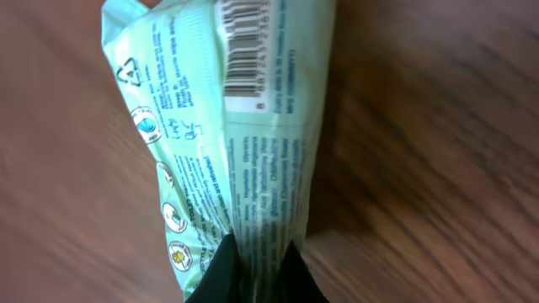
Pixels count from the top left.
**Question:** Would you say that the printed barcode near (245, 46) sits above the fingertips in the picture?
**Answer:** yes

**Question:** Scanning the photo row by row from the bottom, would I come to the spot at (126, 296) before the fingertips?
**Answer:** yes

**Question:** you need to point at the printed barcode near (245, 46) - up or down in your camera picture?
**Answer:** up

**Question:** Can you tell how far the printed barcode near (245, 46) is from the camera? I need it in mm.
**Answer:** 63

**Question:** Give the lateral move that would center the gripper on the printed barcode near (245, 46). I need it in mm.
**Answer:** 5 left

